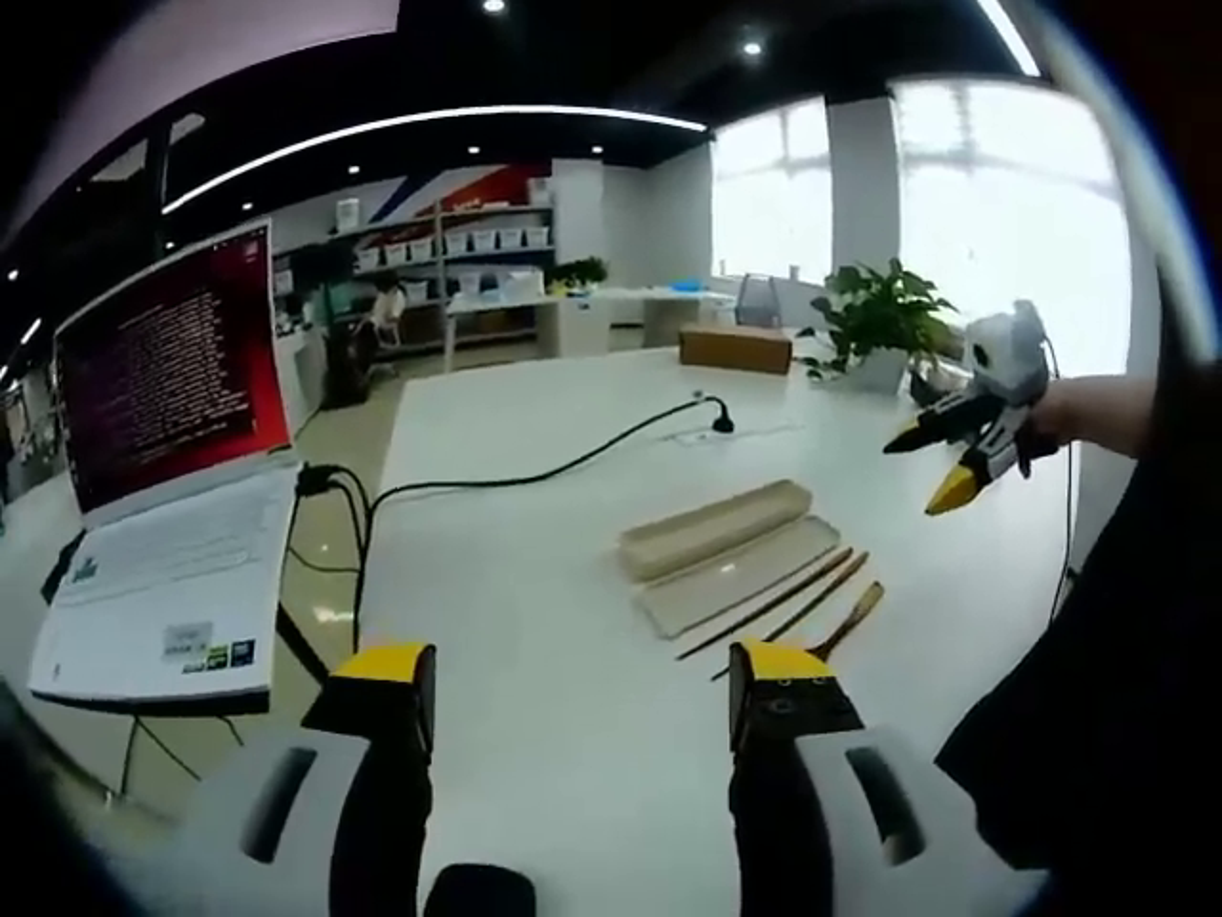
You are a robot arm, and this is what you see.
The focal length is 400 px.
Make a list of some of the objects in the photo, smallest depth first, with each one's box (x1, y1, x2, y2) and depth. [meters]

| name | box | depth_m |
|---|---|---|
| wooden chopstick | [808, 581, 884, 661] | 0.307 |
| green potted plant | [802, 258, 957, 394] | 0.827 |
| brown cardboard box | [680, 325, 792, 374] | 0.966 |
| white storage bin | [500, 269, 544, 300] | 3.171 |
| green potted plant | [544, 256, 609, 290] | 3.302 |
| white storage bin | [357, 246, 380, 273] | 4.459 |
| white storage bin | [411, 237, 433, 262] | 4.610 |
| white storage bin | [445, 231, 470, 256] | 4.675 |
| white storage bin | [527, 178, 552, 206] | 4.767 |
| white storage bin | [472, 229, 496, 254] | 4.772 |
| white storage bin | [405, 281, 430, 304] | 4.799 |
| white storage bin | [498, 227, 525, 250] | 4.835 |
| white storage bin | [525, 225, 550, 248] | 4.938 |
| white storage bin | [456, 271, 481, 296] | 4.953 |

